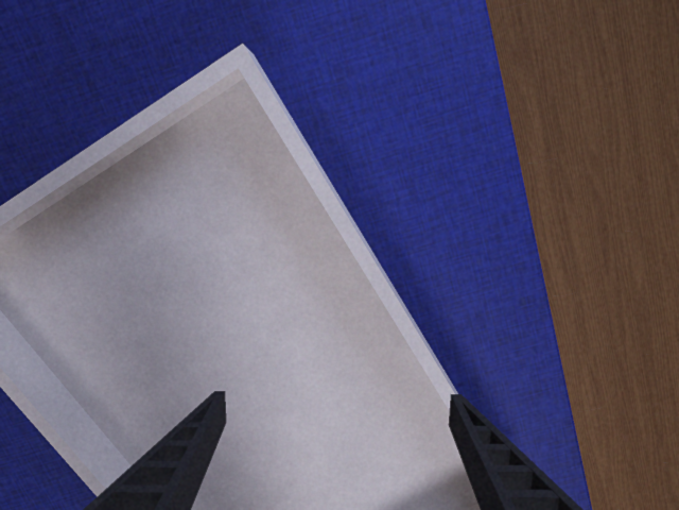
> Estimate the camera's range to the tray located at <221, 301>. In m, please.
0.272 meters
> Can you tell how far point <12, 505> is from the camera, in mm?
309 millimeters
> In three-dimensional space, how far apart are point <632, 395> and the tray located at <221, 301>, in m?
1.339 meters
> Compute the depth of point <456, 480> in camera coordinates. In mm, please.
304 millimeters
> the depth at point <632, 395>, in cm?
124.0 centimeters
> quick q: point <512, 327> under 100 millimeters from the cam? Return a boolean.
False
